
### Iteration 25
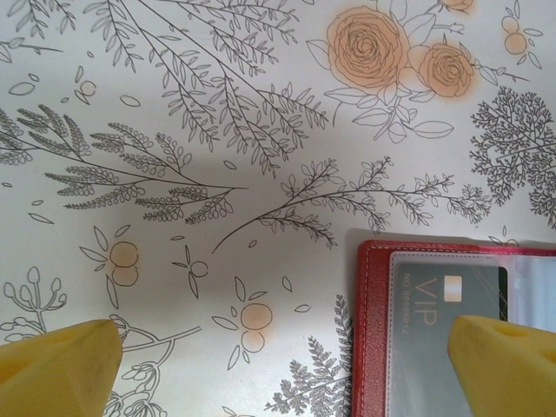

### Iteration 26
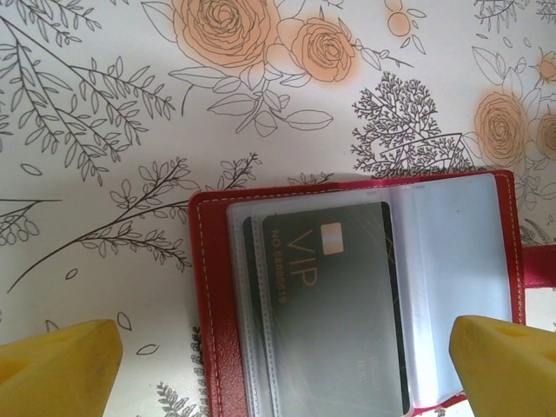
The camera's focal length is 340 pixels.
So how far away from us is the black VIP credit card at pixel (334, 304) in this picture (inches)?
4.9 inches.
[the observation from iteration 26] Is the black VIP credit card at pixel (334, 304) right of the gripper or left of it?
Right.
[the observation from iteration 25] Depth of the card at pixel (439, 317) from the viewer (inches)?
5.7 inches.
